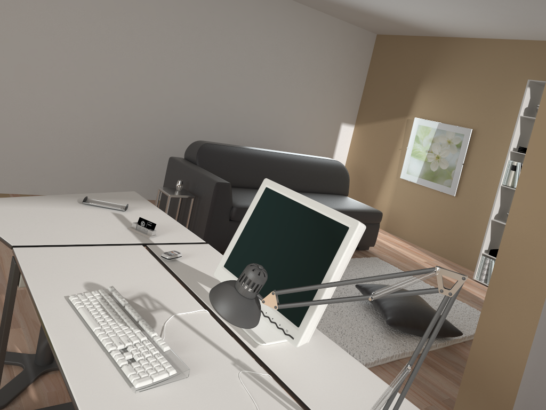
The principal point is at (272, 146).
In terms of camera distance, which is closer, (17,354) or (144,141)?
(17,354)

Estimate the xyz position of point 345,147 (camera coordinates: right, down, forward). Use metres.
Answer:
(1.07, 0.01, 6.93)

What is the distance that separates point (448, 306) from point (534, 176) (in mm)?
1511

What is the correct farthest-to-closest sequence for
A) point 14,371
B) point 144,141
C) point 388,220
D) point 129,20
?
1. point 388,220
2. point 144,141
3. point 129,20
4. point 14,371

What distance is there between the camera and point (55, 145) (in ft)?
14.9

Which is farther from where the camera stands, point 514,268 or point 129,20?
point 129,20

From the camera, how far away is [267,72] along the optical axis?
19.0 feet

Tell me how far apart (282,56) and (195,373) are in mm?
5017

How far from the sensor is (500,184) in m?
4.84

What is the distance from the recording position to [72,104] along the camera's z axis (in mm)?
4534

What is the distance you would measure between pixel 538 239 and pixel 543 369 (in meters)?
0.67

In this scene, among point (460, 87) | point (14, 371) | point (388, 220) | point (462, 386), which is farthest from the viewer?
point (388, 220)

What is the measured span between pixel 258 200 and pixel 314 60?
4794mm

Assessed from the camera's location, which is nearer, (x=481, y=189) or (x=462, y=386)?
(x=462, y=386)

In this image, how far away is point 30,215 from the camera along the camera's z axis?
2004mm

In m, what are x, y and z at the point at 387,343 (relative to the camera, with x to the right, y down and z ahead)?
(0.74, 1.27, 3.02)

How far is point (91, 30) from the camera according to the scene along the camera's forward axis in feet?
14.7

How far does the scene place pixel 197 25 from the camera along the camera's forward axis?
5.13 m

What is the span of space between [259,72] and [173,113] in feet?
3.99

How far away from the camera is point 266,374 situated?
4.06 ft

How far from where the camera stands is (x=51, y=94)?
4.41m

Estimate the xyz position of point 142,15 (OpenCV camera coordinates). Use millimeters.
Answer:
(-1325, -1325, 4749)

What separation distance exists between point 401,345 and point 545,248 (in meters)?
1.31
